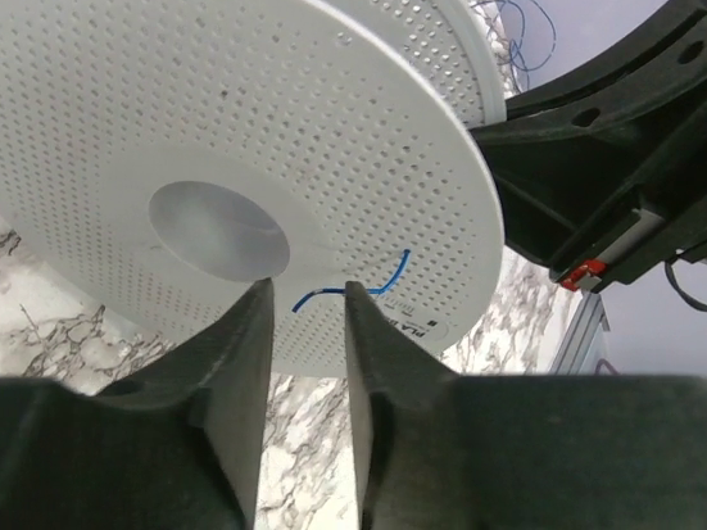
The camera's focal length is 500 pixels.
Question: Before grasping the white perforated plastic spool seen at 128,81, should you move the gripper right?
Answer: No.

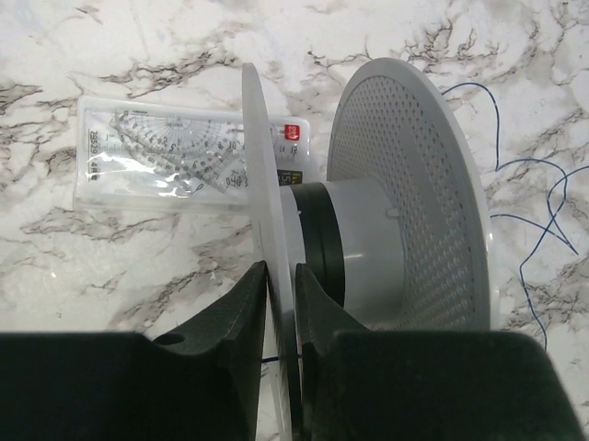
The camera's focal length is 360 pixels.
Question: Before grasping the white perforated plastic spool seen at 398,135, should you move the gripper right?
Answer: Yes.

